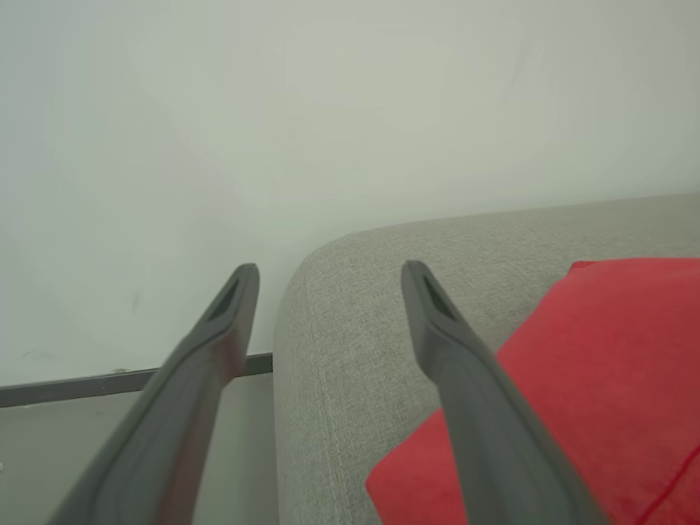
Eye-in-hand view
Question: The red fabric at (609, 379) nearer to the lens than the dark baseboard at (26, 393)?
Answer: Yep

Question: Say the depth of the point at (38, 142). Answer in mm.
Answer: Roughly 341 mm

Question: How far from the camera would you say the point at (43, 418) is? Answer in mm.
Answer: Roughly 535 mm

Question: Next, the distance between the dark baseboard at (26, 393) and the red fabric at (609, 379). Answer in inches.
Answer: Roughly 30.3 in

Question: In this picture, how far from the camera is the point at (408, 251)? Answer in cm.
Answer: Roughly 31.8 cm

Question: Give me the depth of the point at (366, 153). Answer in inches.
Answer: Roughly 16.9 in

